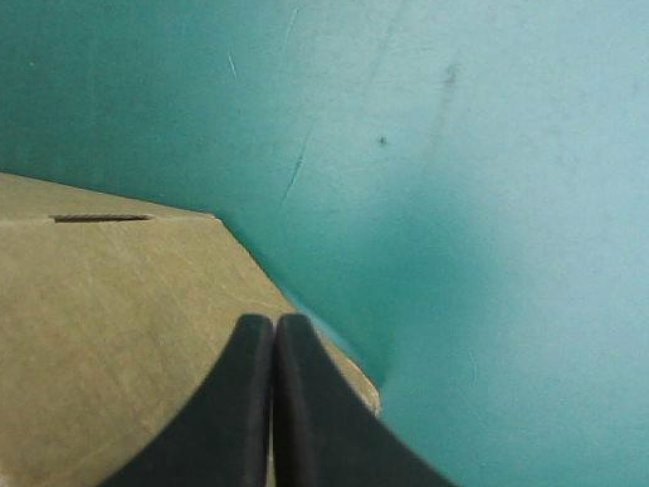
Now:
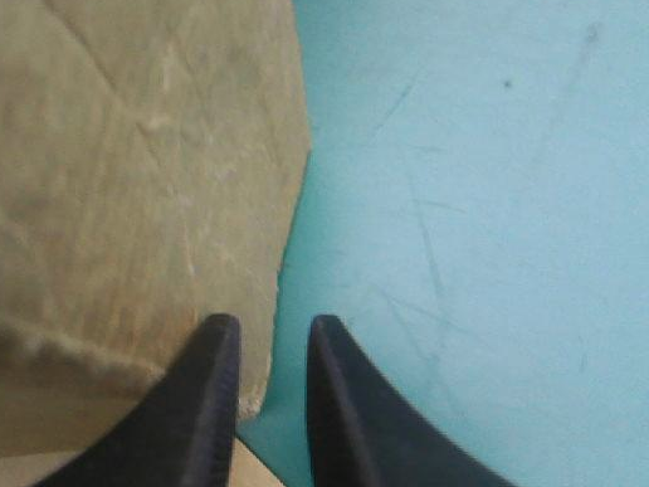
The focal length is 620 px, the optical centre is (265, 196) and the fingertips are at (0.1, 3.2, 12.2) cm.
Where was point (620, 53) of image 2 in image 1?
[477, 91]
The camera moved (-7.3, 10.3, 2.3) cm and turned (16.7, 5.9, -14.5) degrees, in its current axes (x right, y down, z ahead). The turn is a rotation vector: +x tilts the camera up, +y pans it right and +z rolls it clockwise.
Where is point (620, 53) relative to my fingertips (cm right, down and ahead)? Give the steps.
Match in image 1: (477, 91)
Lens distortion: small
With the camera's turn undone = (477, 91) rotated by (-16.7, -5.9, 14.5) degrees = (405, 319)
Shift in y = 319 − 53 = 266 px
Pixels from centre = 319 − 196 = 123 px
Depth = (focal length × move down − pixels from centre × move ahead) ÷ shift = (620 × 10.3 − 123 × 2.3) ÷ 266 = (6386 − 282.9) ÷ 266 = 6103.1 ÷ 266 = 22.9 cm
Right of the camera ≈ 12.9 cm
Down from the camera ≈ -5.2 cm
From the fingertips = (right, down, depth) − fingertips = (12.9, -5.2, 22.9) − (0.1, 3.2, 12.2) = (12.8, -8.4, 10.7) cm
Between the fingers? no
